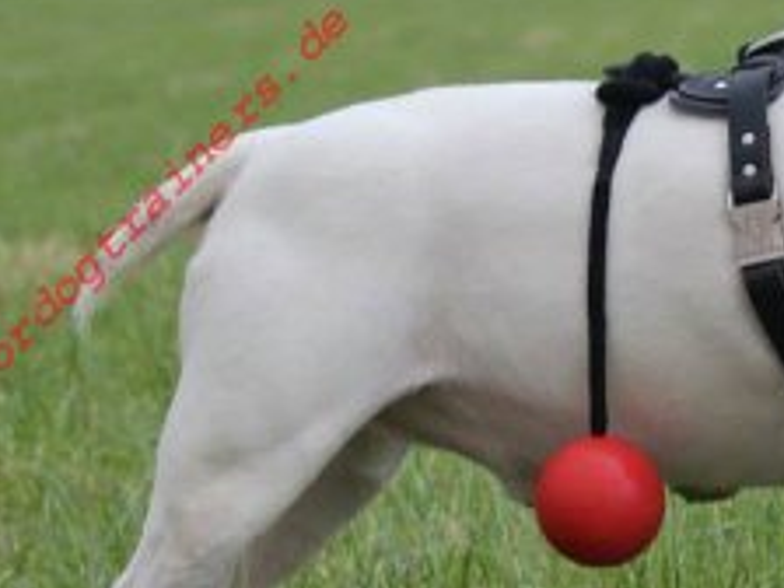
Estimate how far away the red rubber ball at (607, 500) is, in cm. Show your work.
Edge pixels: (532, 500), (666, 500)
Actual size ≈ 18.8 cm
Apparent size = 666 - 532 = 134 px
Focal length ≈ 2500 px
Distance from the camera = focal length * actual size / apparent size = 2500 * 18.8 / 134 = 350.7 cm
